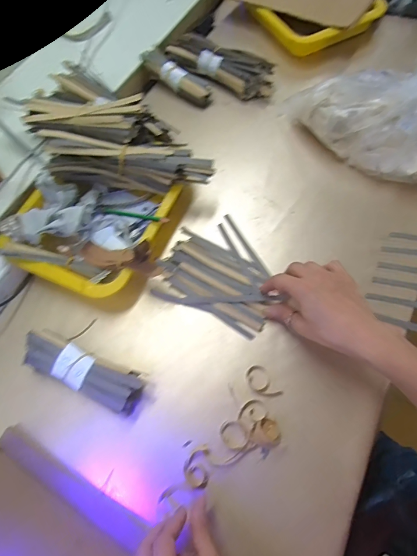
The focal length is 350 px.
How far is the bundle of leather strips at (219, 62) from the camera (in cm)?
61.9
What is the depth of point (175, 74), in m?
0.595
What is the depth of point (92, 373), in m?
0.386
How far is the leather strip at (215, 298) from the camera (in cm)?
45.4
